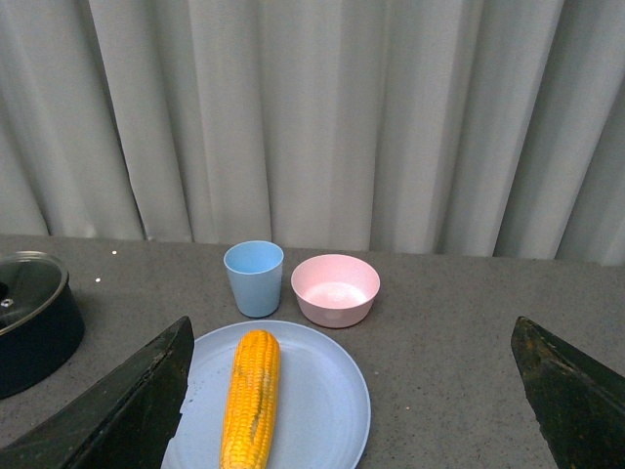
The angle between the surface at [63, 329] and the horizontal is 88°.
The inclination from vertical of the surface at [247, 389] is 88°.
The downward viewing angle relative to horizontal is 30°.
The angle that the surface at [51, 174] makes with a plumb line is 0°.
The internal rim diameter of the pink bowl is 10.9 cm.
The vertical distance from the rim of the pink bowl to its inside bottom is 4.2 cm.
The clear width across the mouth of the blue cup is 6.9 cm.
